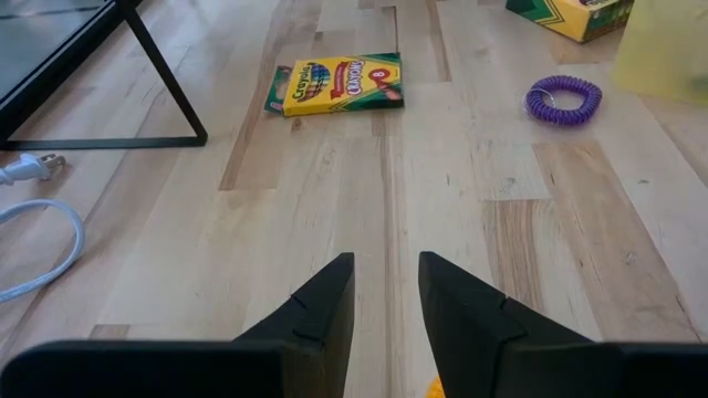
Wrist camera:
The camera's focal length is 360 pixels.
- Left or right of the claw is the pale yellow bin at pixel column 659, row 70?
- Right.
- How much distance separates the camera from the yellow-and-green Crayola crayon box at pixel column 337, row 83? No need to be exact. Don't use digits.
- Thirty centimetres.
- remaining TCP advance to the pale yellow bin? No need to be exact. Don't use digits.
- Sixteen centimetres.
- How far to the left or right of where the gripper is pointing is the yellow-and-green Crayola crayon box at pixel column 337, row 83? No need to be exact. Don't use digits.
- Three centimetres left.
